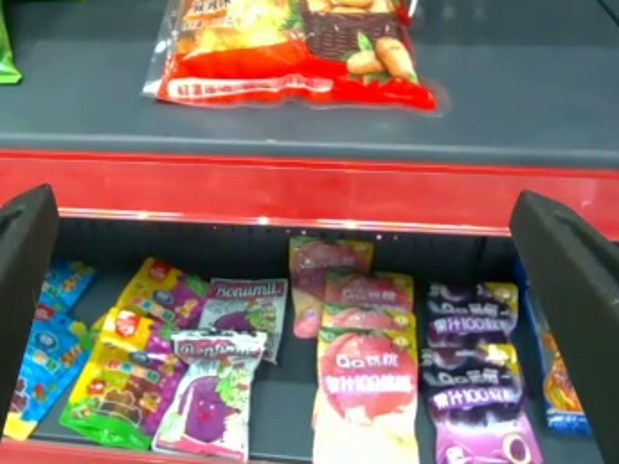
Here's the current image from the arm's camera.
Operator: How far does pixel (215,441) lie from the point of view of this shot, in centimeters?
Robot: It's roughly 60.7 centimeters from the lens.
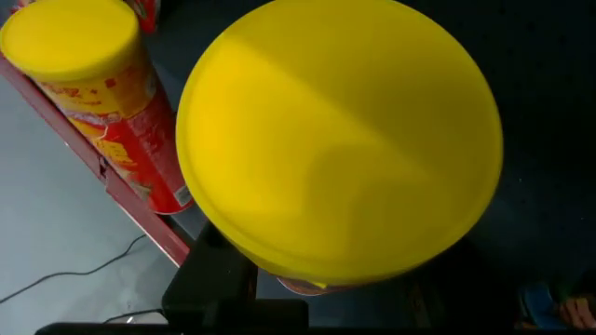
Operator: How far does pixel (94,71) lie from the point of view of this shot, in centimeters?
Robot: It's roughly 16.0 centimeters from the lens.
